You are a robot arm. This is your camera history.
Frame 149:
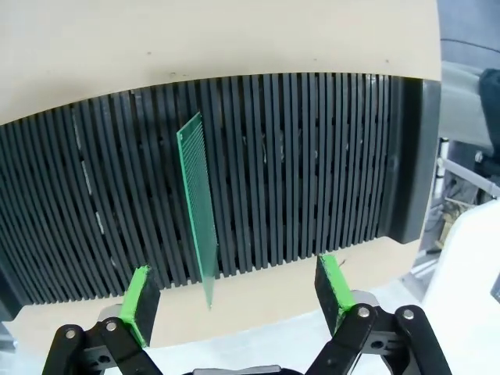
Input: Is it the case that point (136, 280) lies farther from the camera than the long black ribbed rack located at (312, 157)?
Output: no
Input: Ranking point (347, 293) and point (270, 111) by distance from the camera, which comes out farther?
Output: point (270, 111)
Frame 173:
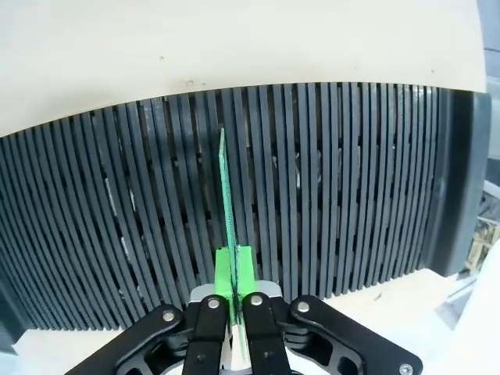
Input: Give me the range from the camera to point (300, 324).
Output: 94 millimeters
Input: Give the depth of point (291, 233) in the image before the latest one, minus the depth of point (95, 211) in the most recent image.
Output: 91 millimeters
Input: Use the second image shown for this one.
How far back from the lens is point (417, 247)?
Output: 233 millimeters
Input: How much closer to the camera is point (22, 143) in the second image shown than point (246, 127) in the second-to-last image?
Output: 68 millimeters
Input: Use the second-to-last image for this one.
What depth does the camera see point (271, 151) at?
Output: 226 millimeters
